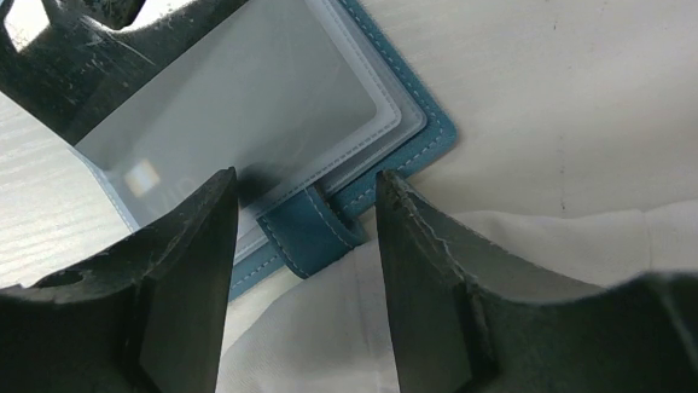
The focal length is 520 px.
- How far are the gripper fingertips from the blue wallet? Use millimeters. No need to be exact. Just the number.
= 15
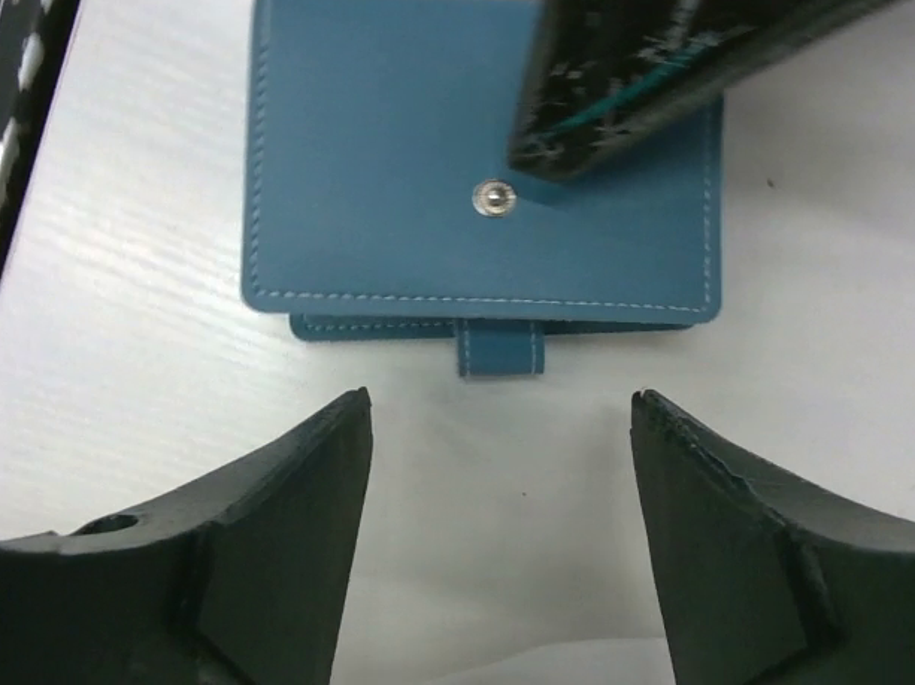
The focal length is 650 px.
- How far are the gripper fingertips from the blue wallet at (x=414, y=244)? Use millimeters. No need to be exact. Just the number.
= 41
